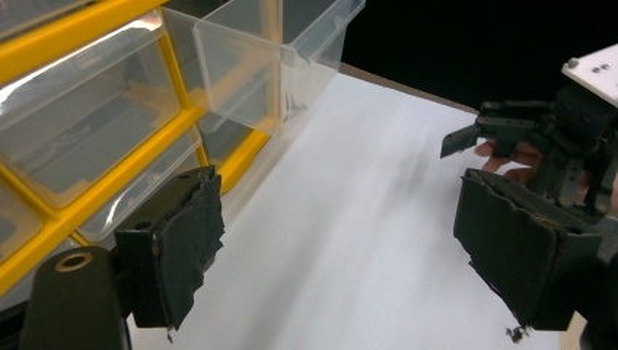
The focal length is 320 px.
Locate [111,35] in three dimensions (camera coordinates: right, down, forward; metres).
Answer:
(-0.111, -0.079, 0.177)

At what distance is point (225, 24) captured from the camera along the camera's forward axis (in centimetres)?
22.8

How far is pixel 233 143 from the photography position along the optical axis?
0.355 metres

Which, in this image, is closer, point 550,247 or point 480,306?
point 550,247

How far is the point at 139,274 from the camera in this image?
0.211 feet

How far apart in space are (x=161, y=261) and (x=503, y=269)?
7.9cm

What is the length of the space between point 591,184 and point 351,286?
0.705 feet

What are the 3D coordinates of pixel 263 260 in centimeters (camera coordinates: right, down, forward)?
(-4.5, 8.3, 31.0)

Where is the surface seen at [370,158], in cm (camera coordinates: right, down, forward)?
(7.8, -2.2, 40.2)

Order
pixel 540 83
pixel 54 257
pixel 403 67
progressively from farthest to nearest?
pixel 403 67 → pixel 540 83 → pixel 54 257

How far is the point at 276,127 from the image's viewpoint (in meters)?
0.237

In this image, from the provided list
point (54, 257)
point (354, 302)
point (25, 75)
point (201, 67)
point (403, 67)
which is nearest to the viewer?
point (54, 257)

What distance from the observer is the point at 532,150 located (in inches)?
12.64

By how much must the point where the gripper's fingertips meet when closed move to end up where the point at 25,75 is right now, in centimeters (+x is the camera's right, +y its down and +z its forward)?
(-14.3, -5.4, 3.4)

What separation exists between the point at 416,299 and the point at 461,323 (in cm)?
4.2

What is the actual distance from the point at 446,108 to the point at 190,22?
1.267 feet

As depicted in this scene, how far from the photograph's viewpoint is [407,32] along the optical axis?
1.218 metres

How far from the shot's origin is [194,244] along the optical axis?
78mm

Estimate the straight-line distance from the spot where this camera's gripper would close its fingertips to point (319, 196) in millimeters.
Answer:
249

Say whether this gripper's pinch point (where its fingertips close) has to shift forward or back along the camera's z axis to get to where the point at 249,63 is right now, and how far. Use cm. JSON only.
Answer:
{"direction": "forward", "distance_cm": 9.0}

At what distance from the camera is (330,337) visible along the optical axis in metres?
0.269

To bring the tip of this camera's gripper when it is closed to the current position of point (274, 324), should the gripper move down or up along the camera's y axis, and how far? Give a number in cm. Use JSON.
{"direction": "down", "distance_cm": 12.2}

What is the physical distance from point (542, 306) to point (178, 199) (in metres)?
0.085

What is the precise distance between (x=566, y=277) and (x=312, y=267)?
257mm

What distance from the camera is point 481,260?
8.6 centimetres

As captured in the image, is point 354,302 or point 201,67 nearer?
point 201,67
